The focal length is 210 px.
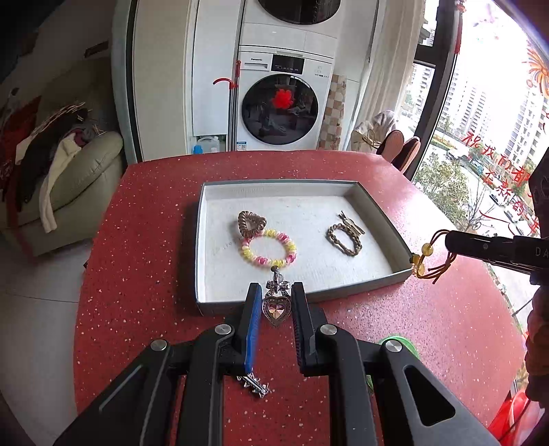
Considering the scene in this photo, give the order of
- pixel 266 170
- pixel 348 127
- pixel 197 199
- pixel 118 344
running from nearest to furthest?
pixel 118 344
pixel 197 199
pixel 266 170
pixel 348 127

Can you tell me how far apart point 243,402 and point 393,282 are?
0.24 metres

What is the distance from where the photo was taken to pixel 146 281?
22.8 centimetres

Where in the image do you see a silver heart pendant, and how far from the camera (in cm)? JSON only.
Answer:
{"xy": [275, 307], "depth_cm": 12.3}

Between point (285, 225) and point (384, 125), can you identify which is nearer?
point (285, 225)

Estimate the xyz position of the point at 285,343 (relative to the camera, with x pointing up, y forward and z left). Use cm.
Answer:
(-11.4, 20.3, -0.9)

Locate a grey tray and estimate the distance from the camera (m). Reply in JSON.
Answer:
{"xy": [331, 277], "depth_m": 0.264}

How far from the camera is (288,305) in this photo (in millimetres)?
121

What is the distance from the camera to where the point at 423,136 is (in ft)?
3.12

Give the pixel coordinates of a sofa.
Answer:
[69, 178]

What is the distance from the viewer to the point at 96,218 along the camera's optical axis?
70.5 centimetres

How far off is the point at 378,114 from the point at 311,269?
3.670ft

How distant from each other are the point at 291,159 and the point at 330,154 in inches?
5.40

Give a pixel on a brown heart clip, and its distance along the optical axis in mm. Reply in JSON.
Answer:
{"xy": [251, 223], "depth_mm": 297}

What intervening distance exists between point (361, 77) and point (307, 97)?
566 millimetres

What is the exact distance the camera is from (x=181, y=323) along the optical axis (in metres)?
0.20

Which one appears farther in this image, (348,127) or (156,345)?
(348,127)

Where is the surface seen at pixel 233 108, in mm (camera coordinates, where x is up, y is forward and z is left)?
(655, 947, 226)

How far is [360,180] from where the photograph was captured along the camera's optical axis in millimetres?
471

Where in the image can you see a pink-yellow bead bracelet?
[268,248]

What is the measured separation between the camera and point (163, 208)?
0.32 m

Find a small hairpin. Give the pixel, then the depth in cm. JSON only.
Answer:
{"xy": [257, 387], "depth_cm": 16.0}

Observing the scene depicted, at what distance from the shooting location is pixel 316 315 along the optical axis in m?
0.09
